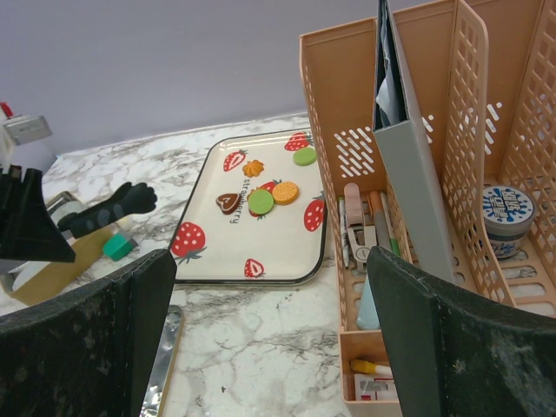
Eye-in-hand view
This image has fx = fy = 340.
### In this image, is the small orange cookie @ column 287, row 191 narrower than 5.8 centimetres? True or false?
true

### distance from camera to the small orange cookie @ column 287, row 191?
59.4 centimetres

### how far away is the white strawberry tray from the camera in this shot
53.3 centimetres

